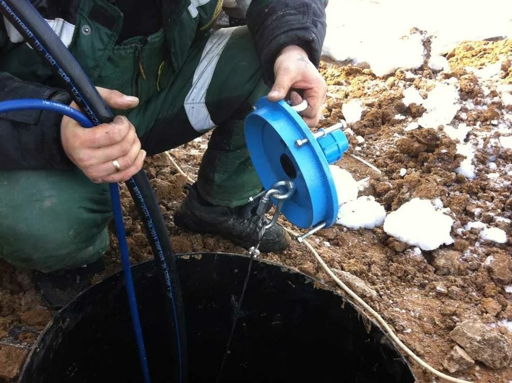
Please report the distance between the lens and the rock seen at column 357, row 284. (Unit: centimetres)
124.2 cm
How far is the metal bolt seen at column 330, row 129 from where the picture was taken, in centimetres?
89.3 cm
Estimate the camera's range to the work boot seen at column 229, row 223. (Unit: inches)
51.0 in
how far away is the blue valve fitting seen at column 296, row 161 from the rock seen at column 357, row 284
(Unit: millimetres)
446 mm
